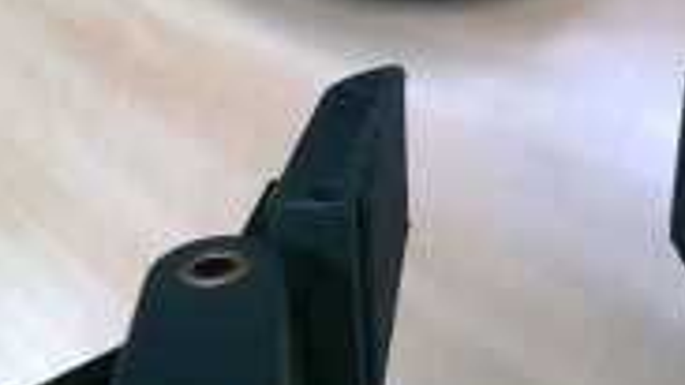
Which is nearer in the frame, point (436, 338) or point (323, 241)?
point (323, 241)

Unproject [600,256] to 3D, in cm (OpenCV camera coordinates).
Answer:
(5.5, 1.4, 16.9)

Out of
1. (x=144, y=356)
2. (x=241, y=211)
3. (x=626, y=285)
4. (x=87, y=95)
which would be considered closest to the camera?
(x=144, y=356)

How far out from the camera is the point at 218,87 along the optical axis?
0.205 m

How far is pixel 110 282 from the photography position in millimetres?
195

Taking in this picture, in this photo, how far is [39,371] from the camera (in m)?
0.192

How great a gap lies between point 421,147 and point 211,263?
11.7 cm

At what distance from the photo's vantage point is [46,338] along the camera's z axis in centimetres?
19.4

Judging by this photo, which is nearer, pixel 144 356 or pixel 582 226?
pixel 144 356

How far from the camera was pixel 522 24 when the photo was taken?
19.1 cm

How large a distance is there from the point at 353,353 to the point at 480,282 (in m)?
0.100

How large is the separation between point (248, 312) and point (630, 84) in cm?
13.8

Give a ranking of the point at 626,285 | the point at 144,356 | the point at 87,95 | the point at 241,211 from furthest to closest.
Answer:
the point at 87,95
the point at 241,211
the point at 626,285
the point at 144,356

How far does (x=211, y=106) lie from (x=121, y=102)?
2.3 cm

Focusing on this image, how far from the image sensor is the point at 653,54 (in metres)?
0.181

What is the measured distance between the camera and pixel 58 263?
7.85 inches

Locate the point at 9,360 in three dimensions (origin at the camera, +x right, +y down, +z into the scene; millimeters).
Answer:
(-71, 36, 195)

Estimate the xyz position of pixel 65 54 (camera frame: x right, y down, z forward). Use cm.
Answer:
(-6.9, -3.6, 21.9)

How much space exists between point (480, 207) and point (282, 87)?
0.189ft

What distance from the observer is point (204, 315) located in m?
0.068

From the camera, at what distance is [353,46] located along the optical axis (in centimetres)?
20.0

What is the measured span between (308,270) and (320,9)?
13.9 centimetres
